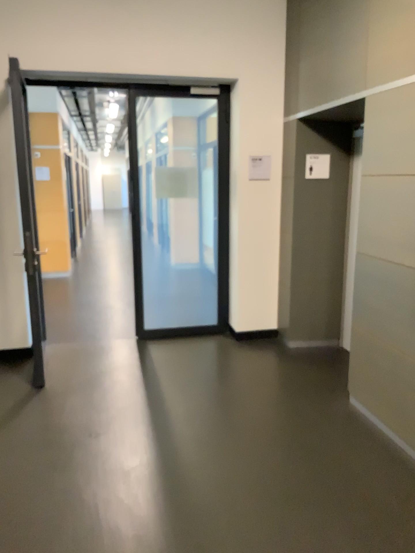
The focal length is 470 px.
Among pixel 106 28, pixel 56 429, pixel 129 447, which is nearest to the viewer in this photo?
pixel 129 447

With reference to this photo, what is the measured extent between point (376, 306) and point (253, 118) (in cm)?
216

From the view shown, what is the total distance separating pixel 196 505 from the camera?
2.31 m

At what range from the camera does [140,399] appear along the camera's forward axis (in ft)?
11.1

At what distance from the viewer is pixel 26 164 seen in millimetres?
3973

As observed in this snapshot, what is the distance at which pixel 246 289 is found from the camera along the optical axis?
15.0 feet

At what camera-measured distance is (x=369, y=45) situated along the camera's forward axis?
2865 mm

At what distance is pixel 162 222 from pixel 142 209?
0.79ft

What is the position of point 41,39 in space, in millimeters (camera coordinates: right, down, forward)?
(-1341, -1877, 3783)

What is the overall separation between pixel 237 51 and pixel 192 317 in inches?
101

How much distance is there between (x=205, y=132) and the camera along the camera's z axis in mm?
4500

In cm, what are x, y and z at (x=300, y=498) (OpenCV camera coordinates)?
(47, 115, 235)

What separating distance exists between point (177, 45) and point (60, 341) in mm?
2928

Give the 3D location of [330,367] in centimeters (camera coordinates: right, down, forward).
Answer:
(106, 83, 399)

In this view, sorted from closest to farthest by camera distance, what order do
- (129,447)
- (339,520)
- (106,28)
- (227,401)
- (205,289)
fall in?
(339,520), (129,447), (227,401), (106,28), (205,289)

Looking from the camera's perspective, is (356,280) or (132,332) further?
(132,332)

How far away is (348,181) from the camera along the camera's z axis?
419 centimetres

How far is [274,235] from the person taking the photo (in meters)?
4.48

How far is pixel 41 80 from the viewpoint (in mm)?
3885

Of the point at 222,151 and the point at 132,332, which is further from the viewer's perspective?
the point at 132,332

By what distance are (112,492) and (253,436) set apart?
93 cm

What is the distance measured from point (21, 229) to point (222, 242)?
73.9 inches

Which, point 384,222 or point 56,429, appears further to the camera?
point 56,429
